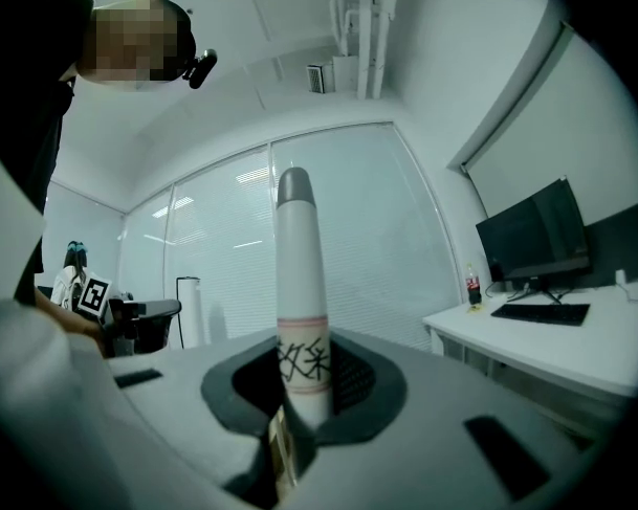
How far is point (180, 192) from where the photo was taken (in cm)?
120.0

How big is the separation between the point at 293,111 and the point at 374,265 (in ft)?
5.214

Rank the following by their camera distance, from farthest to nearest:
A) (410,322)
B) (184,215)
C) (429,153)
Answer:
(184,215)
(429,153)
(410,322)

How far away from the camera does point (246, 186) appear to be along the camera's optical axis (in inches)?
43.82

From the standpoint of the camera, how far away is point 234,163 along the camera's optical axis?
1.172m

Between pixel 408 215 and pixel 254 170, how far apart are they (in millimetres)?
1218

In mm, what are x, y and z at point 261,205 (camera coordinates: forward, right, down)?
(1072, -417, -357)

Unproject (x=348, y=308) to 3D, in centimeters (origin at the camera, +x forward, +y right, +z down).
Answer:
(92.2, 17.7, 32.3)

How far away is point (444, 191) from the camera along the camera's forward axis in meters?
0.937

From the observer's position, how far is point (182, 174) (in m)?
1.205

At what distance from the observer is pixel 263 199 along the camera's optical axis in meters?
1.079

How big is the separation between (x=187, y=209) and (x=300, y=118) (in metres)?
1.340

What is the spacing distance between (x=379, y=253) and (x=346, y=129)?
1085 mm

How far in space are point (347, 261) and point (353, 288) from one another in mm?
170

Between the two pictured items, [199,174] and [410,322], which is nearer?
[410,322]

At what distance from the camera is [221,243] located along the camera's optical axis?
1.057 meters

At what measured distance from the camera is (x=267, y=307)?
0.960 metres

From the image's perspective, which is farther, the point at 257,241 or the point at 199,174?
the point at 199,174

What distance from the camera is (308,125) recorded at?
1143mm

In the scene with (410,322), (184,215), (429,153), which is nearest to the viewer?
(410,322)

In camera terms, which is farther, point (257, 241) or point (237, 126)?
point (237, 126)

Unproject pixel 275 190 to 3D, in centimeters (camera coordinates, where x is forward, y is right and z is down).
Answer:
(108.2, -32.2, -47.8)

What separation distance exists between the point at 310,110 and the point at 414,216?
134.5 centimetres
